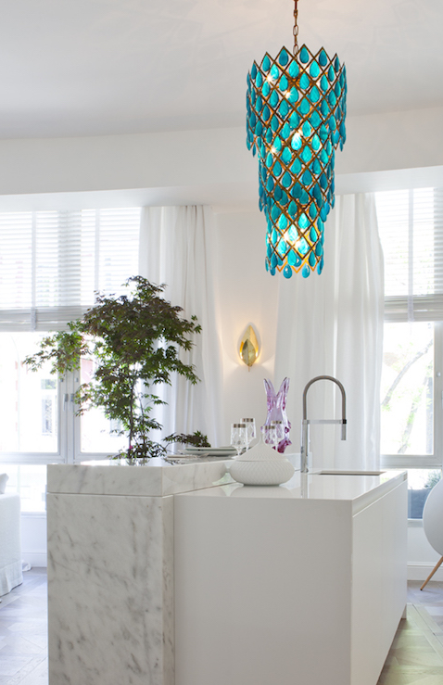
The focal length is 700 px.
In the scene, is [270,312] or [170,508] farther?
[270,312]

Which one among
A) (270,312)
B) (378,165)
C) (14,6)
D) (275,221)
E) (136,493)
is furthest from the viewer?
(270,312)

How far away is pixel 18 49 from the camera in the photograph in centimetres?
372

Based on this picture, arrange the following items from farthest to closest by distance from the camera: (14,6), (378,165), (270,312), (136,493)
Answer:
(270,312), (378,165), (14,6), (136,493)

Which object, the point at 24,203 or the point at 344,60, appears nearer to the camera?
the point at 344,60

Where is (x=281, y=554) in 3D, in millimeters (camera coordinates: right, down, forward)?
(182, 646, 2105)

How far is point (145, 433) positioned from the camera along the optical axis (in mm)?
4846

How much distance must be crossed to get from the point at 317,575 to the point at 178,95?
312cm

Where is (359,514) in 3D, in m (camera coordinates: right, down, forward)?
(0.44, 0.55, 2.20)

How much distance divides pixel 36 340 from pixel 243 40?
303 centimetres

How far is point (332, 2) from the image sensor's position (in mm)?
3289

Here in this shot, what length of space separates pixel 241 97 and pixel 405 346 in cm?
214

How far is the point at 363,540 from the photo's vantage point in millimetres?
2290

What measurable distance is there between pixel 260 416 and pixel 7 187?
8.06 ft

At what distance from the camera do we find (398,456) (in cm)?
512

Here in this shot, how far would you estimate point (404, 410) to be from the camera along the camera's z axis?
516cm

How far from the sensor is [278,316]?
5117 millimetres

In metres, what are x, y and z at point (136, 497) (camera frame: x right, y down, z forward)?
(-0.27, 0.49, 2.20)

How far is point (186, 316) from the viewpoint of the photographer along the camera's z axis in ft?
17.0

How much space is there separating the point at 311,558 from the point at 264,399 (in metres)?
3.20

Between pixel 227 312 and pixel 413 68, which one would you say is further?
pixel 227 312

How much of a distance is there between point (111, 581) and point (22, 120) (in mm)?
3408

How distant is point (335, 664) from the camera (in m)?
2.03
